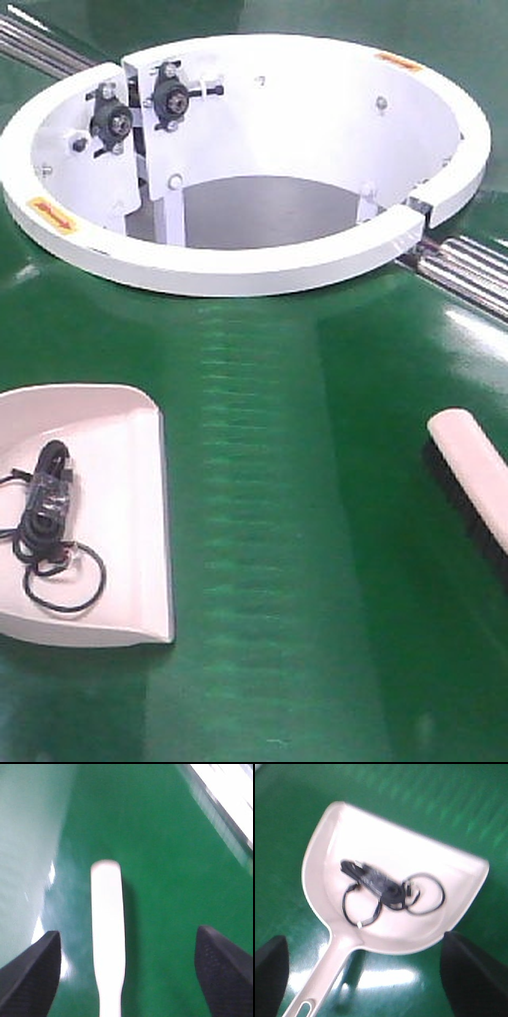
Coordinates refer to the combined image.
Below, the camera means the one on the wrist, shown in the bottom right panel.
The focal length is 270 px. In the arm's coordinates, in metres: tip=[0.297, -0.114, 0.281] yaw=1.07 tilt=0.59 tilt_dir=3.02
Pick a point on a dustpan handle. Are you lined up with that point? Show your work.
Dustpan handle: at (325, 979)
Spot straight below the gripper: (405, 937)
Error right in the image ≈ -0.086 m
Error up in the image ≈ -0.046 m
Image right, in the arm's axes = (cos(yaw), sin(yaw)) = (cos(1.07), sin(1.07)) = (0.480, 0.877)
Image up, in the arm's axes = (-sin(yaw), cos(yaw)) = (-0.877, 0.480)
Move = error right * image right + error up * image up = -0.086 * (0.480, 0.877) + (-0.046) * (-0.877, 0.480) = (-0.001, -0.098) m
Target = tip + move = (0.297, -0.114) + (-0.001, -0.098) = (0.296, -0.212) m
Distance to move = sqrt((-0.001)^2 + (-0.098)^2) = 0.098 m
Lined up (within 0.02 m)? 0.098 >= 0.02, so no
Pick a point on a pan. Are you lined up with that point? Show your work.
Pan: at (377, 851)
Spot straight below the gripper: (405, 937)
Error right in the image ≈ -0.039 m
Error up in the image ≈ 0.122 m
Image right, in the arm's axes = (cos(yaw), sin(yaw)) = (cos(1.07), sin(1.07)) = (0.480, 0.877)
Image up, in the arm's axes = (-sin(yaw), cos(yaw)) = (-0.877, 0.480)
Move = error right * image right + error up * image up = -0.039 * (0.480, 0.877) + 0.122 * (-0.877, 0.480) = (-0.126, 0.024) m
Target = tip + move = (0.297, -0.114) + (-0.126, 0.024) = (0.171, -0.090) m
Distance to move = sqrt((-0.126)^2 + 0.024^2) = 0.128 m
Lined up (within 0.02 m)? 0.128 >= 0.02, so no
